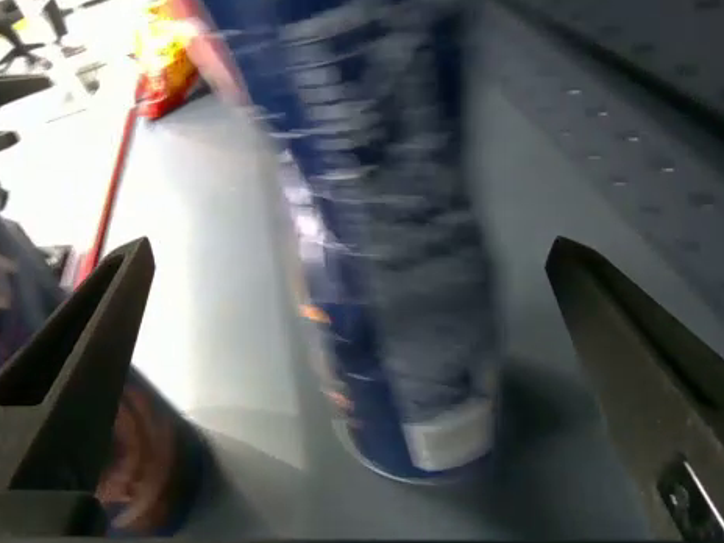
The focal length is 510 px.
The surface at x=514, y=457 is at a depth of 7.6 in.
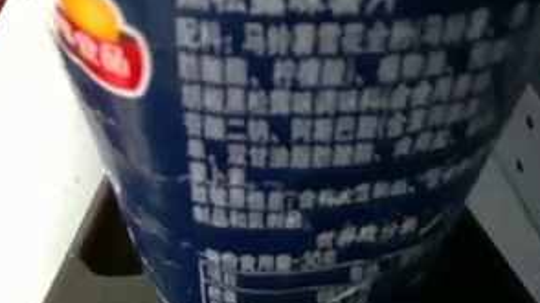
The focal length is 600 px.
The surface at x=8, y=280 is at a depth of 10.3 in.
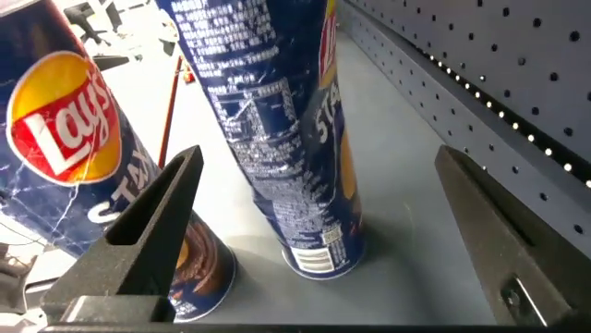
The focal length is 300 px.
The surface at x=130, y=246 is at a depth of 3.1 in.
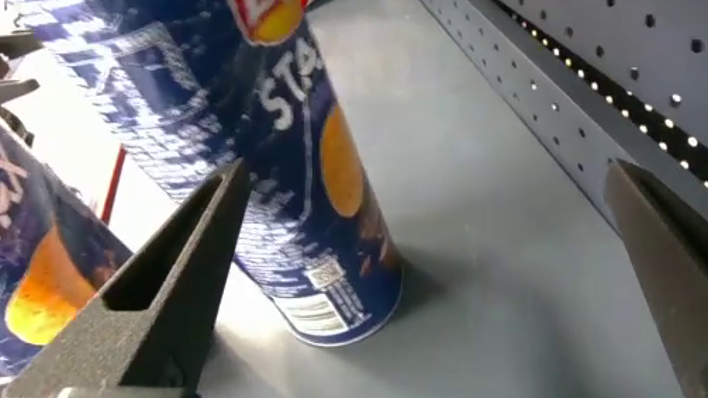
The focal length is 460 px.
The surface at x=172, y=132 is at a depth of 4.8 in.
